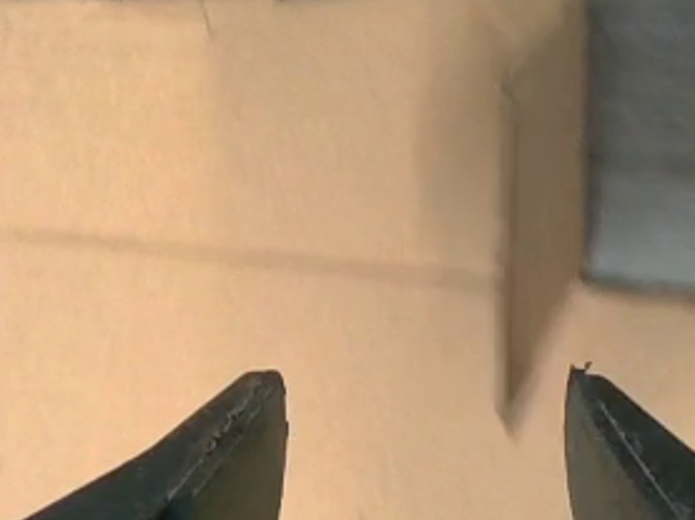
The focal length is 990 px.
(1) the depth at the spot at x=106, y=212?
Solution: 23.8 centimetres.
(2) How far back from the lens is the spot at x=422, y=224?
Solution: 20.3 centimetres.
(3) Estimate the distance from the camera to the spot at x=219, y=207.
Solution: 22.4 centimetres.
(4) Can you tell how far the spot at x=342, y=430 is from the camera?
Solution: 23.0 centimetres.
(5) Can you tell me whether the spot at x=212, y=425 or the spot at x=390, y=71 is closer to the camera?
Solution: The spot at x=212, y=425.
(6) I'm wondering how far the spot at x=691, y=388 is from the spot at x=422, y=224.
Solution: 6.3 centimetres.
